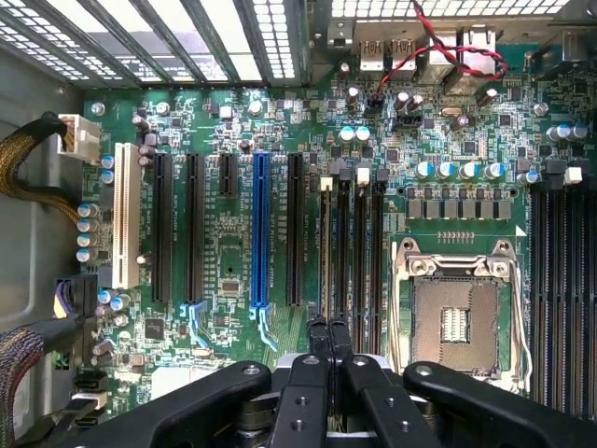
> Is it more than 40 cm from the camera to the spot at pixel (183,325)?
nope
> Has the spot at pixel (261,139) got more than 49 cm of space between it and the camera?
nope
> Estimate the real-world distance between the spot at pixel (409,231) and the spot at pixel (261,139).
10.5 cm
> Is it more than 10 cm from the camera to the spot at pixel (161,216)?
yep
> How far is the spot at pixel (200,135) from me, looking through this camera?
22.7 cm
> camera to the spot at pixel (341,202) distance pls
21.7 cm
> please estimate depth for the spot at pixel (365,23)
18.8 cm
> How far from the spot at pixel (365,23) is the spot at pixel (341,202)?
9.5 cm
